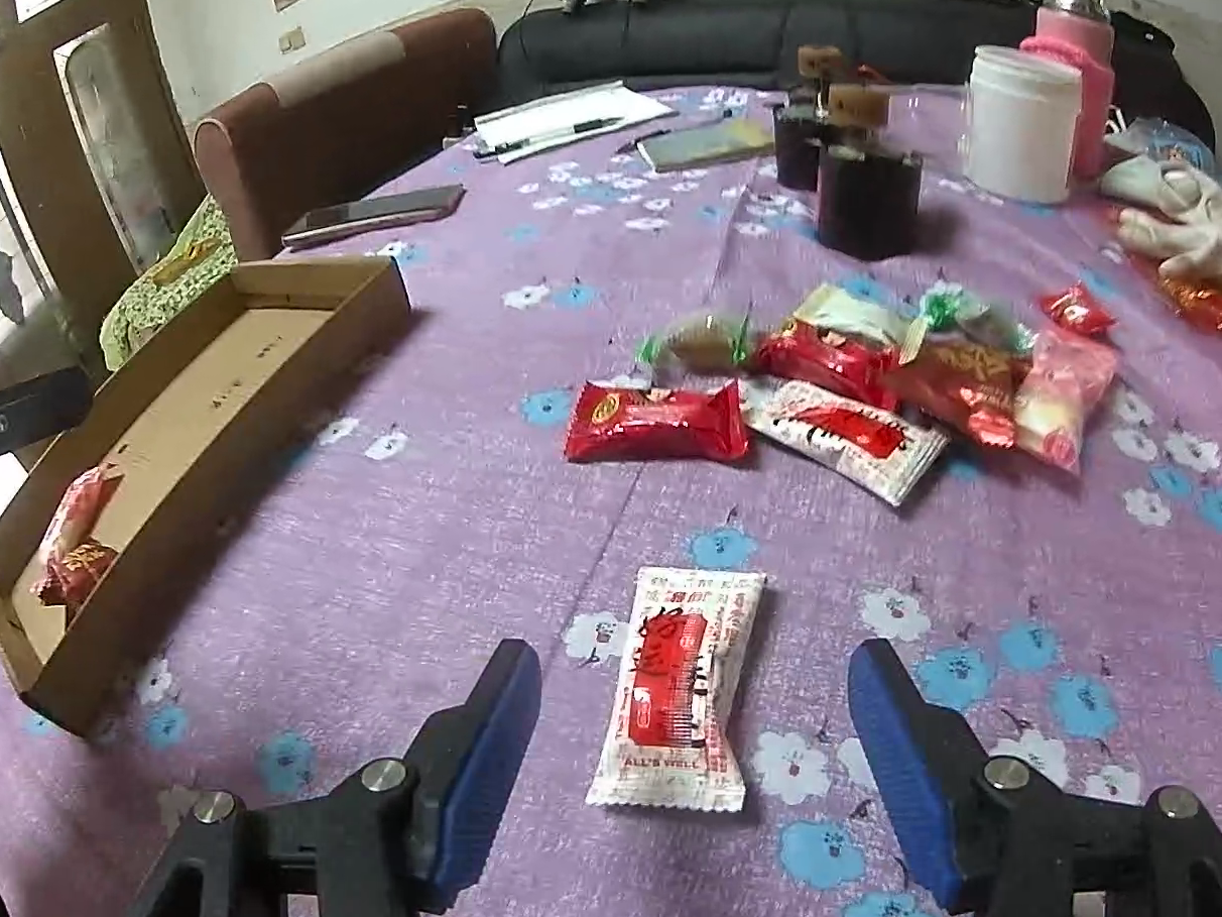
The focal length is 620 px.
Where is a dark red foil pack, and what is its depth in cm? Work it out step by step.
Location: (612, 421)
Edge pixels: (570, 421), (743, 421)
Span in pixels = 743 - 570 = 173 px
True span ~ 6.8 cm
Distance from the camera = focal length * true span / span in pixels = 620 * 6.8 / 173 = 24.4 cm
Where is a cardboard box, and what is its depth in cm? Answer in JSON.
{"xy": [198, 416], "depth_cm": 28.6}
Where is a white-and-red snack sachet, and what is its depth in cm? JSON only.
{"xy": [668, 753], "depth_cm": 14.3}
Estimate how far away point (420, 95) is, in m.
1.330
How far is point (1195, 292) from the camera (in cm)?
24.8
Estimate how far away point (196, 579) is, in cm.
20.7
